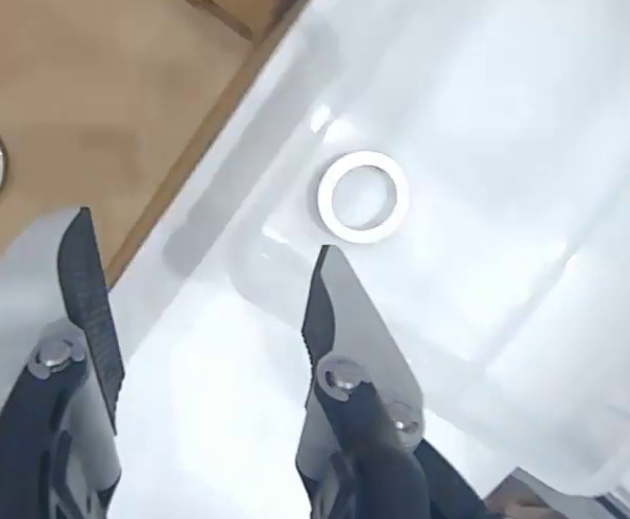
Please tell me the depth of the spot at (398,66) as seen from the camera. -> 28.7 cm
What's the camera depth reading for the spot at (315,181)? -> 28.9 cm
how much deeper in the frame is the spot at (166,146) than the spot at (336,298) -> 15.0 cm
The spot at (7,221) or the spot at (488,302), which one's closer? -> the spot at (7,221)
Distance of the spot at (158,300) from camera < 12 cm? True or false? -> false
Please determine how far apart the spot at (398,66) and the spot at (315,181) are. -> 7.5 cm
